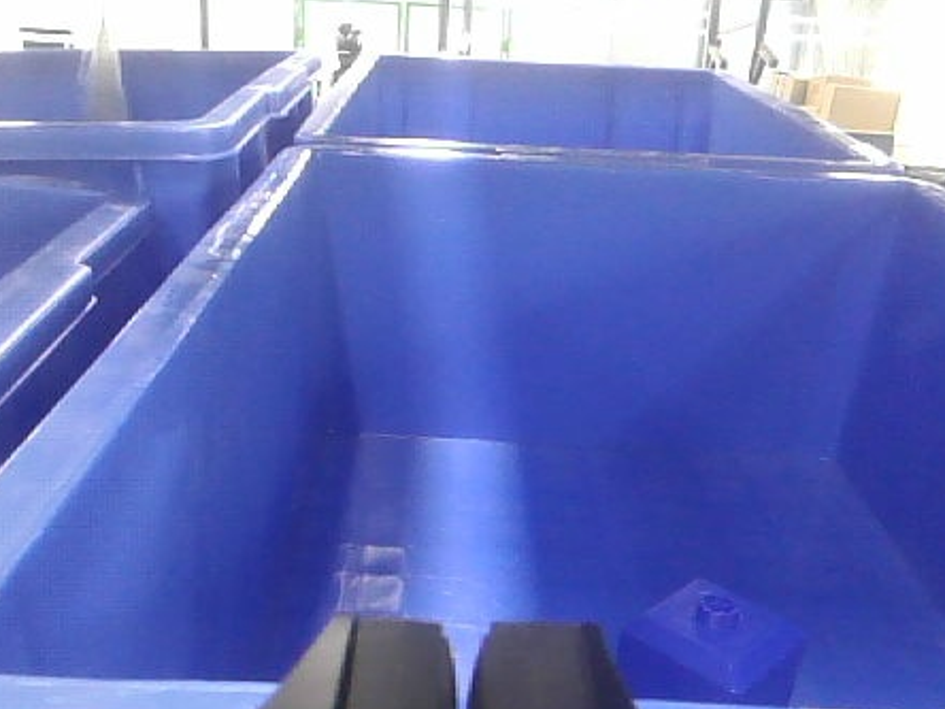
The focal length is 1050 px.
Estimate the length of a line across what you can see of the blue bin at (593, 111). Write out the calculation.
Physical size ≈ 34.1 cm
Opposite edges: (324, 98), (828, 123)
Size in the image = √((828 − 324)² + (123 − 98)²) = 505 px
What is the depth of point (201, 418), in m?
0.314
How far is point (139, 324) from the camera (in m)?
0.300
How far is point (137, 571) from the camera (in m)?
0.256
